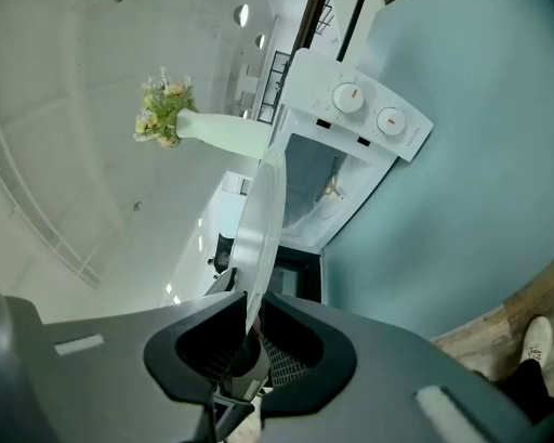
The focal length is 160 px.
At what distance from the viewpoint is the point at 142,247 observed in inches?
102.05

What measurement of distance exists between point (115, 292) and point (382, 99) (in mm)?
3818

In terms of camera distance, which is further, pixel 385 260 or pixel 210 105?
pixel 210 105

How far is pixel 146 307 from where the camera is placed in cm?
233.6

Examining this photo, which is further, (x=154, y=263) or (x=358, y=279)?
(x=154, y=263)

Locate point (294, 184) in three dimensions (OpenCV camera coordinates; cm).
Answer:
(7.1, -14.3, 62.6)

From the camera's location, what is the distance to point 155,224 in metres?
2.901

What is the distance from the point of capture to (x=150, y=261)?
2.664 m

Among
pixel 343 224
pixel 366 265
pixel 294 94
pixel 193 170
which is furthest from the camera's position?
pixel 193 170

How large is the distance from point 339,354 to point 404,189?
1.021ft

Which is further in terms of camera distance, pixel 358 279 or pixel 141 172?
pixel 141 172

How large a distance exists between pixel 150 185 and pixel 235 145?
3660mm

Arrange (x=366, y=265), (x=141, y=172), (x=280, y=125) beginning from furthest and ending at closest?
(x=141, y=172), (x=366, y=265), (x=280, y=125)

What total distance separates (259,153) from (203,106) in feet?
16.161

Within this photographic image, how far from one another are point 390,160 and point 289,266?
34.6 centimetres

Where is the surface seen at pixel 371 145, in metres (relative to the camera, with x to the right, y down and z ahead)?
(0.170, -0.130, 0.255)

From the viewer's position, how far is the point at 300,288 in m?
0.421

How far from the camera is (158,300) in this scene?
8.312 ft

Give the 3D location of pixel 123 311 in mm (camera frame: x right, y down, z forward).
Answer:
(-2698, 1690, 2005)

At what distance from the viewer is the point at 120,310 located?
196.9cm

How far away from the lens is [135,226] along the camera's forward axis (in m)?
2.532

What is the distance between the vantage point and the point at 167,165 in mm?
3209

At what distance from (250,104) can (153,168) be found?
4558 millimetres
